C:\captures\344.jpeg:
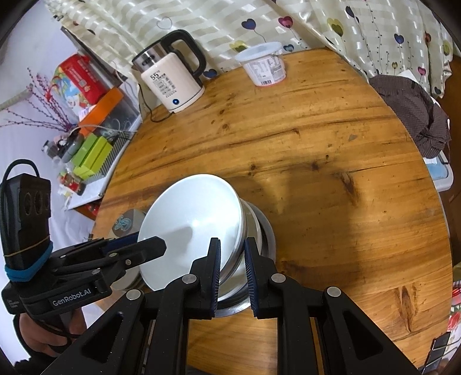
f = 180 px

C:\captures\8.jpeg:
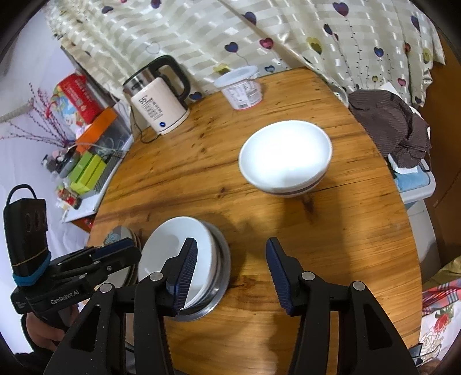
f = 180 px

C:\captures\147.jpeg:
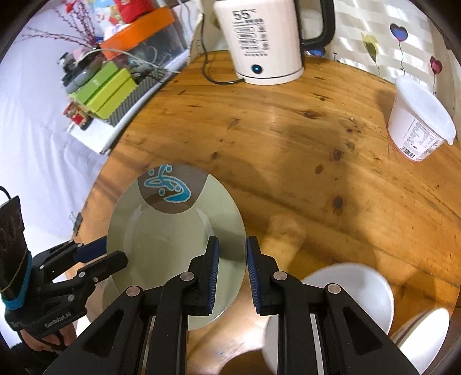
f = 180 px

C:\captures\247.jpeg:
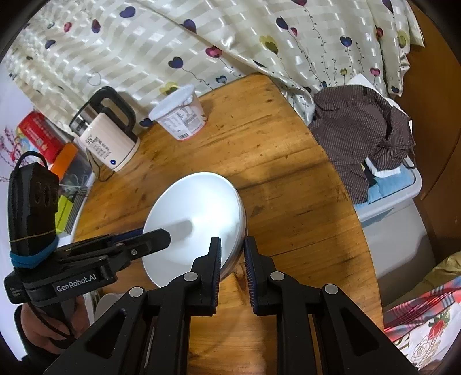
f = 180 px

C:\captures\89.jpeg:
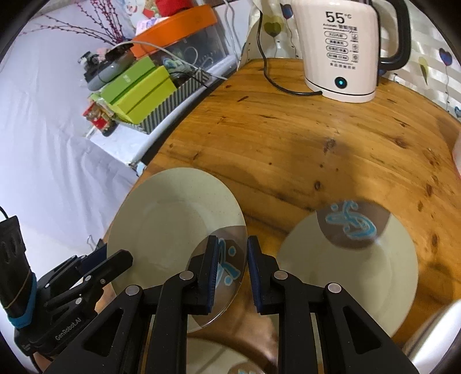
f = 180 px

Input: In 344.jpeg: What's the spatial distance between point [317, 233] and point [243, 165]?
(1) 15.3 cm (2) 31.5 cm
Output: 1
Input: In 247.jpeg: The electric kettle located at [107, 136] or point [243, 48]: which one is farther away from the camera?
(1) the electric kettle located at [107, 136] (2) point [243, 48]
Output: 1
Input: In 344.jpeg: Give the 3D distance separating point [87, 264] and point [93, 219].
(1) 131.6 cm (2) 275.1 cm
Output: 1
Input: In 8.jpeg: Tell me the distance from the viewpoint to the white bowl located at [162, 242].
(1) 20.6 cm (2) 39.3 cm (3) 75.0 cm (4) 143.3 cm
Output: 1
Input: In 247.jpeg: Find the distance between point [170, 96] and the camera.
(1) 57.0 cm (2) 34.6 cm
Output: 2
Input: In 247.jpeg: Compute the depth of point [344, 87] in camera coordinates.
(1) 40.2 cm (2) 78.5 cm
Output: 1
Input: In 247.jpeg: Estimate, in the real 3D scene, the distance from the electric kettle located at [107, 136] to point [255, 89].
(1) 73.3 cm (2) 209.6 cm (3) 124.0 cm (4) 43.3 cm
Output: 4
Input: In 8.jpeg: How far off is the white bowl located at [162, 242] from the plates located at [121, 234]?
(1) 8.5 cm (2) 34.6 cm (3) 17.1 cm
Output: 3
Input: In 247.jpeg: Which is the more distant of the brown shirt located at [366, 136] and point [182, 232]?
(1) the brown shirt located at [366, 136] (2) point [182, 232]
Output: 1
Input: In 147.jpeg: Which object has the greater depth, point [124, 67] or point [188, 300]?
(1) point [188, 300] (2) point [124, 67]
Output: 2
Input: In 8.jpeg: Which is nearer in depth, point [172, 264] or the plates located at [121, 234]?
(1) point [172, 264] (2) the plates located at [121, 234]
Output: 1
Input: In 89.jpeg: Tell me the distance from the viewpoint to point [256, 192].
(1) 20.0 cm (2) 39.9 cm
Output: 1
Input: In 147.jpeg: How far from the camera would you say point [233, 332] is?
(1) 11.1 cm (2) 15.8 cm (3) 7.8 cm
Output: 2
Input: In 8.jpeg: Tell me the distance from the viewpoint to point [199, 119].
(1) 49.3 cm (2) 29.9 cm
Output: 1
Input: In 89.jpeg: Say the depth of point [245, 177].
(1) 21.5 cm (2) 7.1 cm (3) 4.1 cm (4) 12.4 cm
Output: 1
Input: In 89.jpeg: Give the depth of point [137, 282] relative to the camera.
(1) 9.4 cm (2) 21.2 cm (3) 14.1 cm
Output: 3
